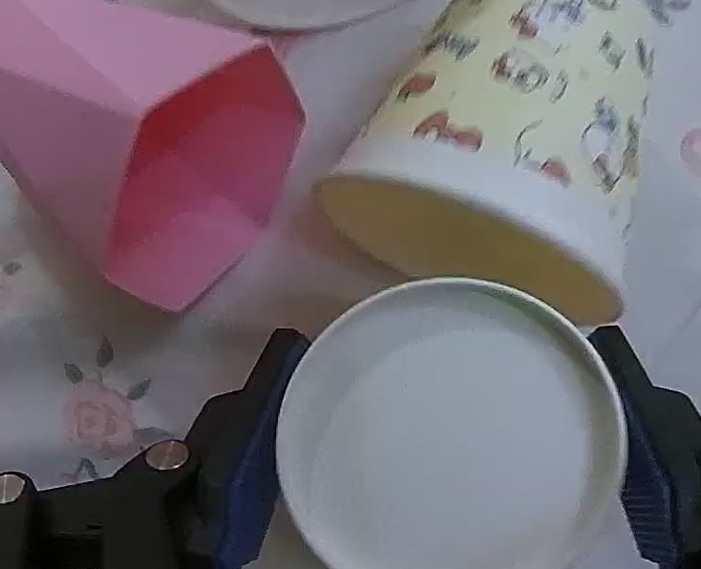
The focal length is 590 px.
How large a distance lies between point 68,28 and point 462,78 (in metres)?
0.093

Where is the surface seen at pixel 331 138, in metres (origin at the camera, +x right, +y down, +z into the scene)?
(-0.006, -0.040, 0.160)

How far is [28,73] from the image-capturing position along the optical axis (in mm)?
115

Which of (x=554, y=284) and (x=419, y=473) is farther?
(x=554, y=284)

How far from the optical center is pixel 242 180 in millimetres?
156

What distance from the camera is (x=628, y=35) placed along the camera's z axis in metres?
0.106

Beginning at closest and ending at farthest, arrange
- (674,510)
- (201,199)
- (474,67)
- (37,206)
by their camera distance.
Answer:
(674,510) → (474,67) → (37,206) → (201,199)

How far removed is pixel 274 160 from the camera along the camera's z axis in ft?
0.499

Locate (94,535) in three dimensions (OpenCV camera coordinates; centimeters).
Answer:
(-3.8, 3.7, 7.4)

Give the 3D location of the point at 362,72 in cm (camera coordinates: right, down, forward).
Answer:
(0.3, -6.1, 16.2)

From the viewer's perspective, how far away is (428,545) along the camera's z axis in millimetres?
80

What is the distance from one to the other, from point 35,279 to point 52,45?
0.247 feet

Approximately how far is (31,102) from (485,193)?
101 millimetres

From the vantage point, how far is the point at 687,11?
14.8 centimetres

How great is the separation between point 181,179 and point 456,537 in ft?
0.385

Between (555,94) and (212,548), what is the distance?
91 millimetres

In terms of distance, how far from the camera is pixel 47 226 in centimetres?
16.6

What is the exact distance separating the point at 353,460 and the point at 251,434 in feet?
0.056

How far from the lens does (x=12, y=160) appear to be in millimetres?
125

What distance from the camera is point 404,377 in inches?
3.41

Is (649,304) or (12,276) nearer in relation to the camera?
(649,304)

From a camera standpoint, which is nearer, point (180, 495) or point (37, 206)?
point (180, 495)

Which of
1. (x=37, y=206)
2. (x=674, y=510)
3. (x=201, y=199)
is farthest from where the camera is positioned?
(x=201, y=199)
